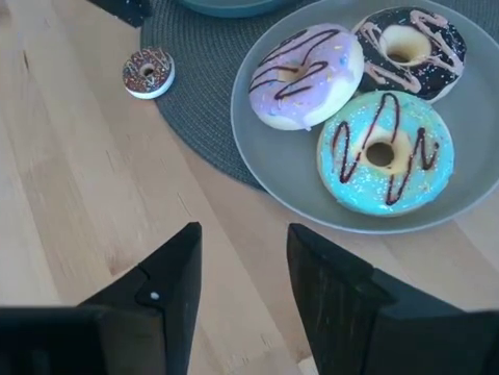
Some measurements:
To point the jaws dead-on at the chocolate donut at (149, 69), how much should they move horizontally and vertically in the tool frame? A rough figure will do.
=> left 0.07 metres / up 0.05 metres
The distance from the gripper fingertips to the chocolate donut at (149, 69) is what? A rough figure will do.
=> 0.25 metres
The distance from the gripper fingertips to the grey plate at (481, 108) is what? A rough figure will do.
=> 0.23 metres
